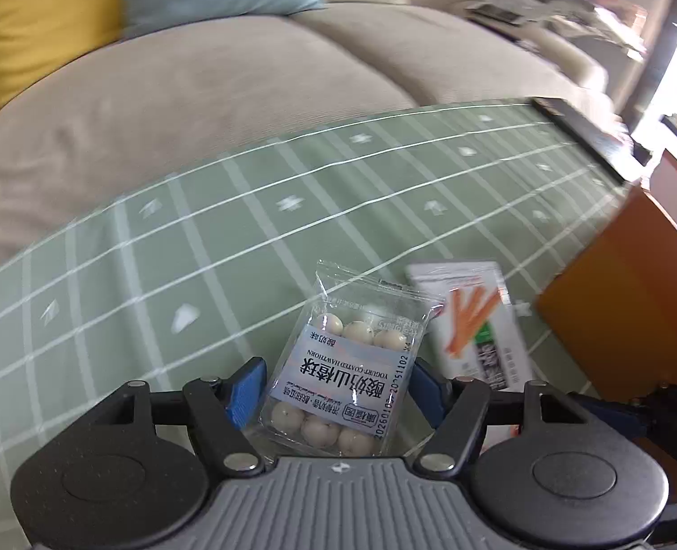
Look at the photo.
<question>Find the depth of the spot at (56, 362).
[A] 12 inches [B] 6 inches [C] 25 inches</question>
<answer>B</answer>
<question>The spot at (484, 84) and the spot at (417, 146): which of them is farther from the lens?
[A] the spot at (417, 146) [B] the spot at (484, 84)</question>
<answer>B</answer>
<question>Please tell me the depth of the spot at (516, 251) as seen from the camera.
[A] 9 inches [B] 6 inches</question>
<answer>A</answer>
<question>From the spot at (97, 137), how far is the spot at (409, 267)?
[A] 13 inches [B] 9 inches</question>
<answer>A</answer>
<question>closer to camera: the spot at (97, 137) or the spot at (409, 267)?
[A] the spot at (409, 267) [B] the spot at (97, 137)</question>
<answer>A</answer>
